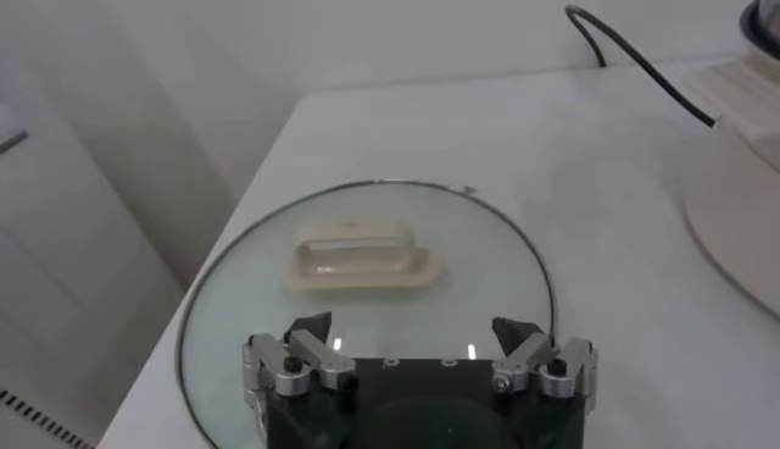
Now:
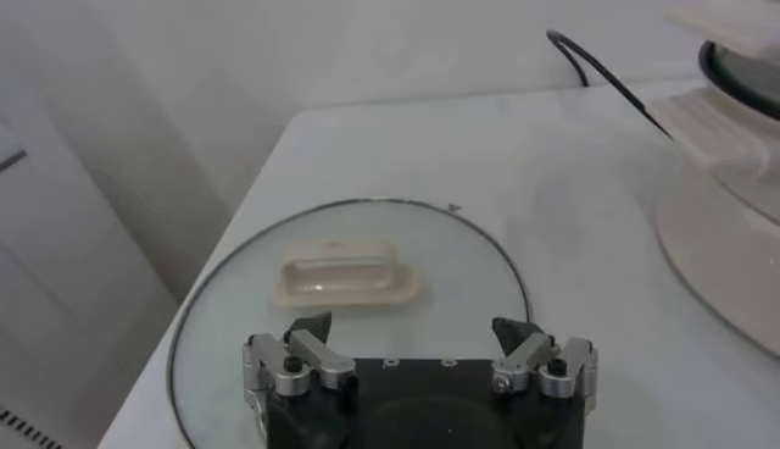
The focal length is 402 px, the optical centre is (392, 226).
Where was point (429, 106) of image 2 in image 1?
[441, 87]
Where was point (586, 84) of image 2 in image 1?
[604, 65]
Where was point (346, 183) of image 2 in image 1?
[357, 165]
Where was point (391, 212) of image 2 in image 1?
[405, 194]
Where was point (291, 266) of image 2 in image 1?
[305, 247]
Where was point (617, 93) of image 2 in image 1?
[636, 73]
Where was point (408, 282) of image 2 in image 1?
[426, 264]
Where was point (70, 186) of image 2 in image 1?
[73, 169]
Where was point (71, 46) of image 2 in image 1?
[72, 25]
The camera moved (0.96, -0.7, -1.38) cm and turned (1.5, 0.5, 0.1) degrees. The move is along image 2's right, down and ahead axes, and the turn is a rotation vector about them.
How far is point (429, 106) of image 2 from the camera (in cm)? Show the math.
Match in image 1: (441, 87)
Lens distortion: small
With the camera's turn undone = (441, 87) rotated by (-1.5, -0.5, -0.1) degrees = (437, 99)
Parallax in x = 437 - 429 = 8 px, too small to triangulate
Depth by eye: about 60.2 cm
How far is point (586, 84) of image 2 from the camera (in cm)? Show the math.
Match in image 1: (604, 65)
Lens distortion: small
With the camera's turn undone = (604, 65) rotated by (-1.5, -0.5, -0.1) degrees = (597, 77)
Parallax in x = 597 - 586 = 11 px
Pixels from centre = 597 - 392 = 205 px
Depth = (focal length * move right - pixels from centre * move ahead) / parallax = (402 * 0.96 - 205 * (-1.38)) / 11 = (385.92 - (-282.9)) / 11 = 668.82 / 11 = 60.8 cm
